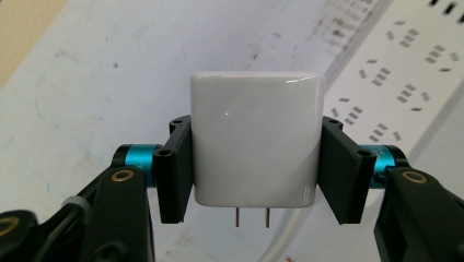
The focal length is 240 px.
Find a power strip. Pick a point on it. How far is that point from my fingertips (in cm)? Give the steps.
Where the fingertips would meet: pixel (253, 135), depth ≈ 11.2 cm
Power strip: pixel (404, 70), depth ≈ 20.4 cm
Forward = object depth - fingertip depth = 20.4 - 11.2 = 9.2 cm
Right of the fingertips ≈ 13.9 cm
Down from the fingertips ≈ -5.5 cm
Distance = √(forward² + right² + down²) = √(9.2² + 13.9² + (-5.5)²) = 17.6 cm
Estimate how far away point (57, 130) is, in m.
0.253
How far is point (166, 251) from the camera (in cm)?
23.5
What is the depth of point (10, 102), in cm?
26.0
